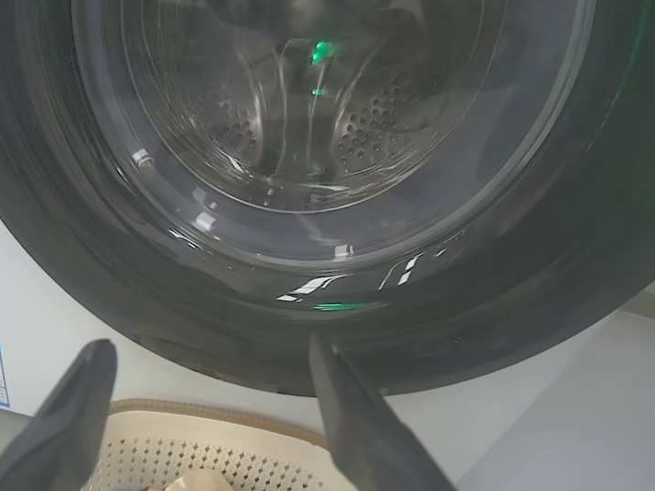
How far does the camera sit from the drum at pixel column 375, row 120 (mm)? 361 mm
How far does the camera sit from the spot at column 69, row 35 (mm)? 286 mm
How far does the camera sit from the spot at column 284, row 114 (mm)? 359 mm
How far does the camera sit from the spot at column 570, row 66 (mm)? 304 mm
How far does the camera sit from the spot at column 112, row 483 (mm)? 416 mm
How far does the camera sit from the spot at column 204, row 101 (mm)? 344 mm
